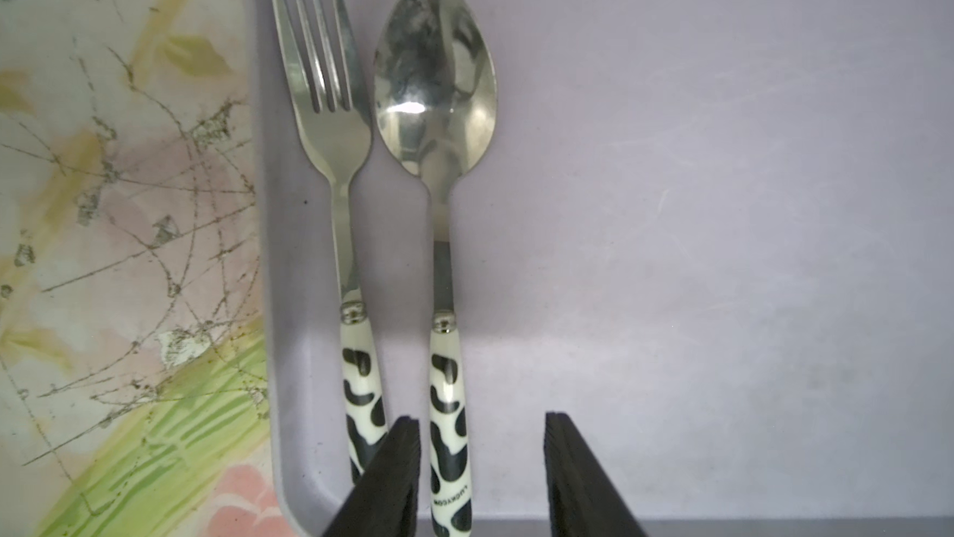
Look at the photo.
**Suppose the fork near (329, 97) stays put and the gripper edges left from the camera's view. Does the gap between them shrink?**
yes

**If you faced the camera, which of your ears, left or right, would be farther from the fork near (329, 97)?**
left

